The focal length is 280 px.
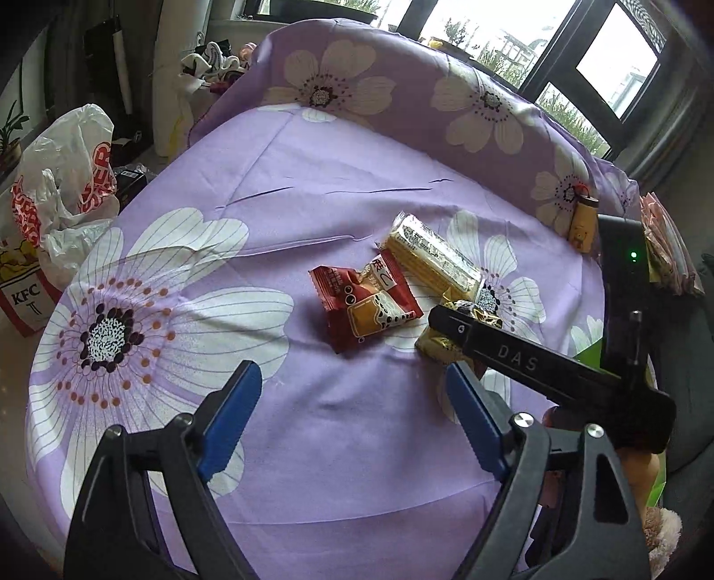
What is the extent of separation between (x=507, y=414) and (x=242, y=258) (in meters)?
0.186

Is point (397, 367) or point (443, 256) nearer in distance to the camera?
point (397, 367)

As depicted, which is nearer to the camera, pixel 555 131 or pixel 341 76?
pixel 341 76

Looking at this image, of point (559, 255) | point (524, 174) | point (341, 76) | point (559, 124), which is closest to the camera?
point (341, 76)

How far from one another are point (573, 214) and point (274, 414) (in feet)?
2.425

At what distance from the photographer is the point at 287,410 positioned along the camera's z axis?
0.490ft

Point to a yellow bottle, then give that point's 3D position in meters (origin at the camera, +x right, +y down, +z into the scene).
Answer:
(583, 223), at (0.545, -0.166, 0.480)

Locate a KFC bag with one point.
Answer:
[22,295]

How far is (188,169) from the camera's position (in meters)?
0.220

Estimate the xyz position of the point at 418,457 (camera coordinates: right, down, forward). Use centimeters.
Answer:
(4.2, 11.2, 15.8)

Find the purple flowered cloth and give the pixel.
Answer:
(313, 188)

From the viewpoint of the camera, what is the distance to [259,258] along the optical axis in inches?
7.58

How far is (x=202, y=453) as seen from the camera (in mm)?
58

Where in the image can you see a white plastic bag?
(67, 179)

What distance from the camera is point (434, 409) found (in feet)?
0.603

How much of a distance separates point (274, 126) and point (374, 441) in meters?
0.369

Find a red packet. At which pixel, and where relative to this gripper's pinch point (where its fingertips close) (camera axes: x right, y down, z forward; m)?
(368, 306), offset (0.008, -0.025, 0.059)

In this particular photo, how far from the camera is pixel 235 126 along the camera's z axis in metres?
0.285

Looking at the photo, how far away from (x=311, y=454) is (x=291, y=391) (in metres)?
0.042

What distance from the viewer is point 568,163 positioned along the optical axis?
1.455ft

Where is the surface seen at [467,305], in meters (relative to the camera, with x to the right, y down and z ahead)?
(0.079, 0.010, 0.186)

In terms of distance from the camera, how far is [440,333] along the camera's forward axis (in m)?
0.191
